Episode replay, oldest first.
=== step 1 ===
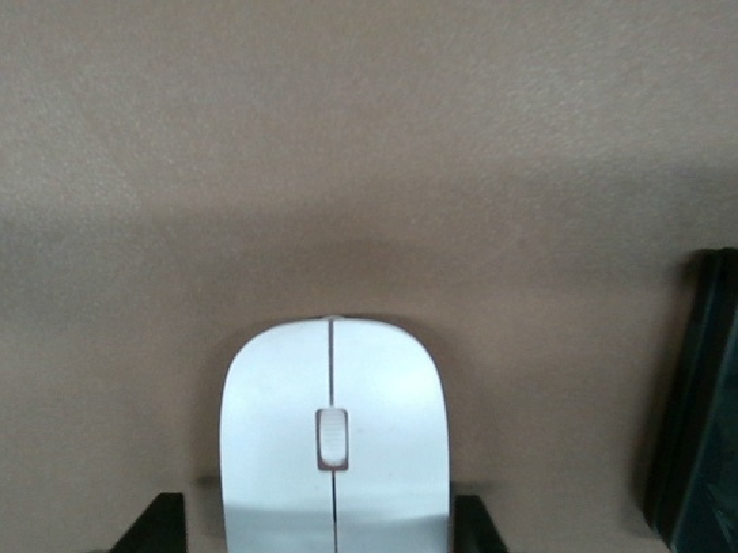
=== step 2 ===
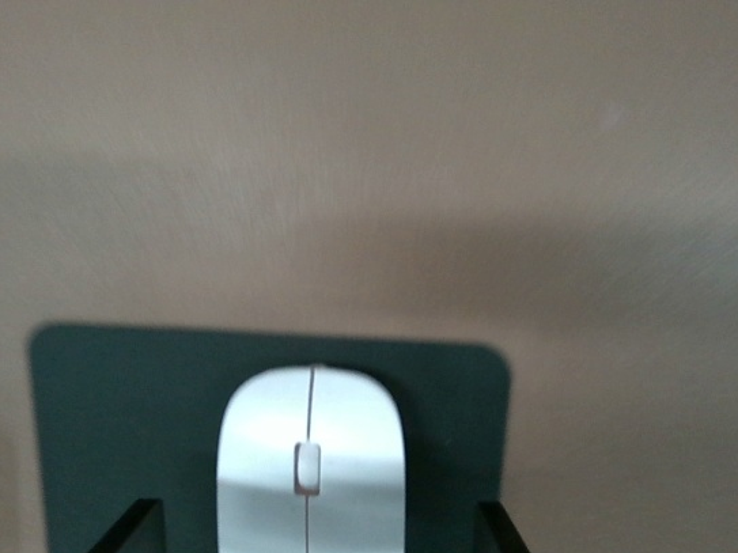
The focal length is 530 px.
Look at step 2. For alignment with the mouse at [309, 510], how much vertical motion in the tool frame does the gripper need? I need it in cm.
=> 1.0 up
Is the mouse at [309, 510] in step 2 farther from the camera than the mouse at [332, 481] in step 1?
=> yes
